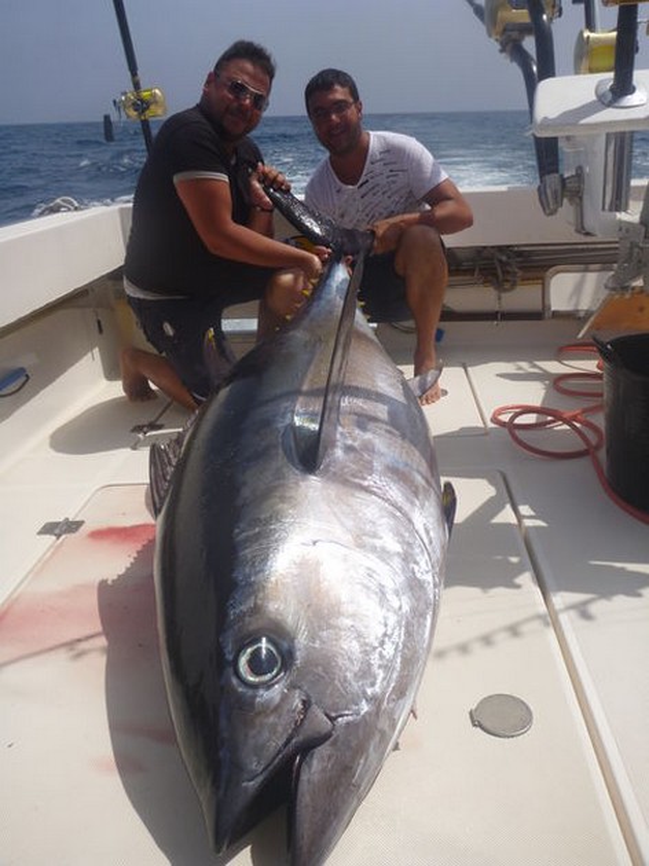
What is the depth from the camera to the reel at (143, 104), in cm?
266.3
